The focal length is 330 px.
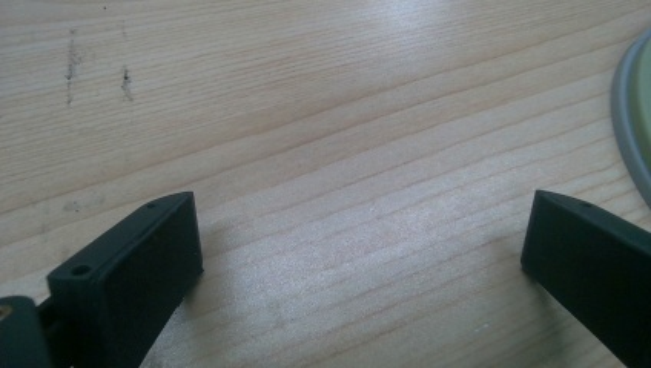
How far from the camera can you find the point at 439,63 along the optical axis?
13.2 cm

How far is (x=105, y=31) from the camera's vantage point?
14.1 centimetres

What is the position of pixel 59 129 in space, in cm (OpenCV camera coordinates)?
(-9.6, -2.0, 11.9)

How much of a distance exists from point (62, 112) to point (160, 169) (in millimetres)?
48

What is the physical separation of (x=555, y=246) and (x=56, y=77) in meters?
0.176

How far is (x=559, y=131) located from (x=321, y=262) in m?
0.097

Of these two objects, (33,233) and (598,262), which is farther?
(33,233)

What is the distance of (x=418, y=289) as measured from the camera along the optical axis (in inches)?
3.75

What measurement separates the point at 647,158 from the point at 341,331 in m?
0.111

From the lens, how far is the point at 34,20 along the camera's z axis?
0.144m

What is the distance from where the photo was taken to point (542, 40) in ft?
0.450

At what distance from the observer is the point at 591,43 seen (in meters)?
0.136

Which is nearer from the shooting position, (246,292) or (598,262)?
(598,262)

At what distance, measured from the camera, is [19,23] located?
143 millimetres

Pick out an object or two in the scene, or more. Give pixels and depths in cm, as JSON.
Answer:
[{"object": "flat plate", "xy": [633, 115], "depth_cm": 11.3}]

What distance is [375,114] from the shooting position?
0.398ft

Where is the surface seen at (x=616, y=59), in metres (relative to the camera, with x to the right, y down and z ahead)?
(0.117, -0.050, 0.133)

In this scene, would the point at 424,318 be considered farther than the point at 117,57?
No
